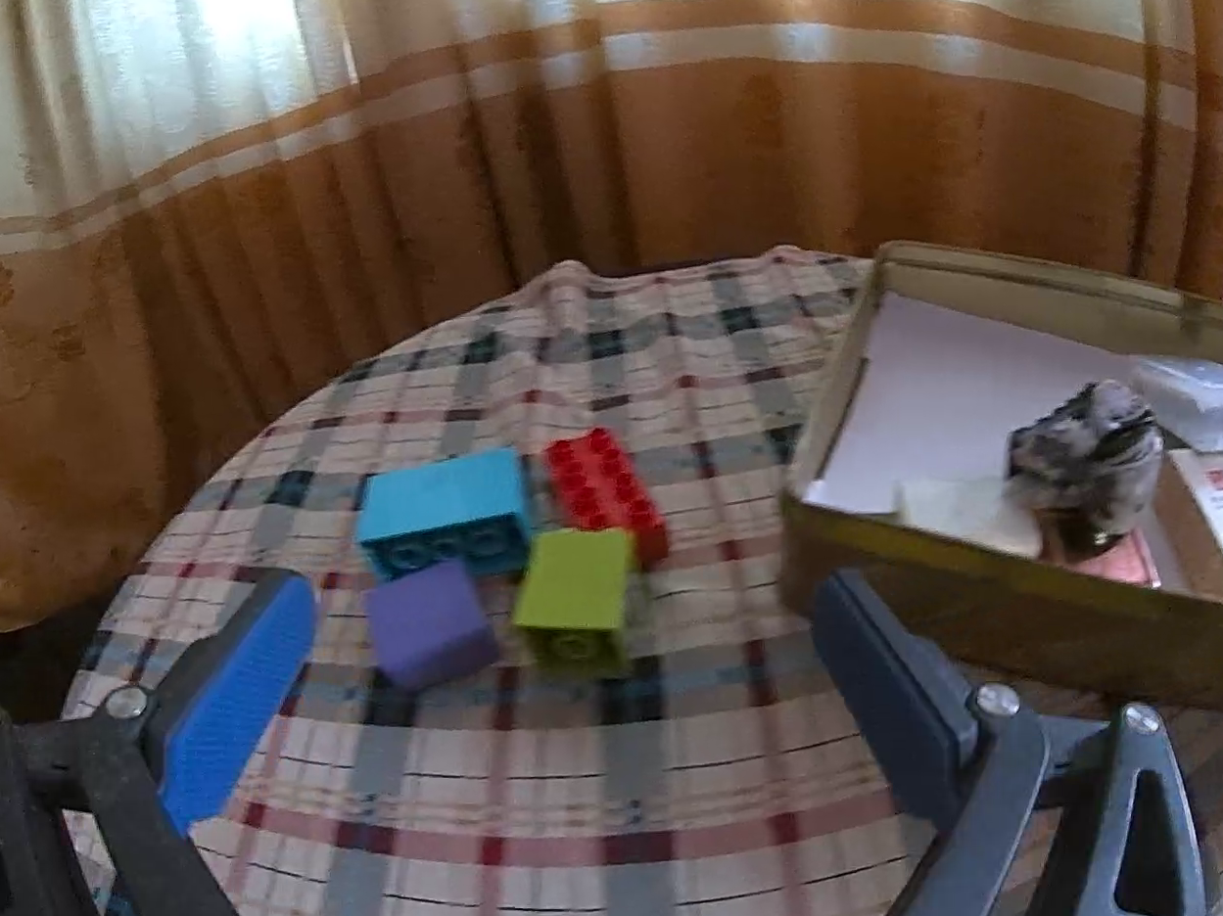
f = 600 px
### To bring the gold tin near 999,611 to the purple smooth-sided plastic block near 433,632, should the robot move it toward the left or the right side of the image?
left

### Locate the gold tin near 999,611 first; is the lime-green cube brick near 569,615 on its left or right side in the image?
left

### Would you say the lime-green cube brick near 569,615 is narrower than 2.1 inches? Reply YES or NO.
YES

